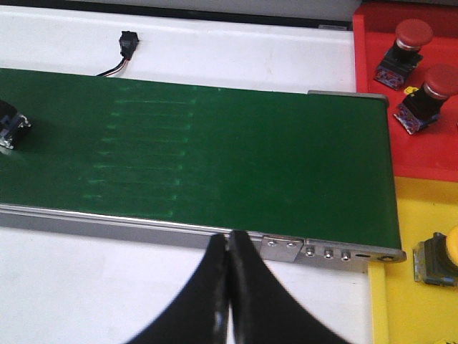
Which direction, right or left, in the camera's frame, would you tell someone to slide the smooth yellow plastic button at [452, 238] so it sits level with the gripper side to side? left
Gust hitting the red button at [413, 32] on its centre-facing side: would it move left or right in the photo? right
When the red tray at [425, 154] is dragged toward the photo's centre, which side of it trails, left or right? right
